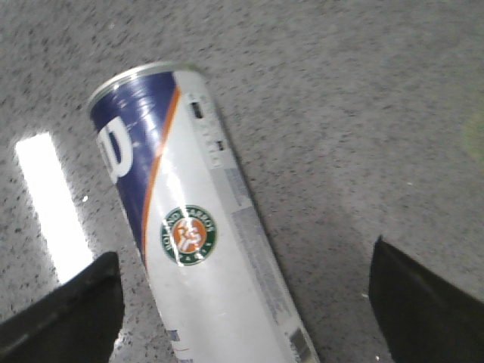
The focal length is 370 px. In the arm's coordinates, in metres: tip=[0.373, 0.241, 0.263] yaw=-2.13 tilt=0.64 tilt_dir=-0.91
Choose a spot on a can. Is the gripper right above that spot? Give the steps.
Can: at (225, 306)
Where the gripper would land: (210, 270)
Offset right in the picture ≈ 0.008 m
Offset up in the picture ≈ -0.018 m
Picture right, in the arm's axes = (cos(yaw), sin(yaw)) = (cos(-2.13), sin(-2.13)) = (-0.531, -0.848)
Picture up, in the arm's axes = (-sin(yaw), cos(yaw)) = (0.848, -0.531)
Move = offset right × picture right + offset up × picture up = 0.008 × (-0.531, -0.848) + (-0.018) × (0.848, -0.531) = (-0.020, 0.003) m
New position = tip + move = (0.373, 0.241) + (-0.020, 0.003) = (0.353, 0.244) m
Distance to move = √((-0.020)² + 0.003²) = 0.02022 m
Lined up (within 0.02 m)? 0.02022 ≥ 0.02, so no
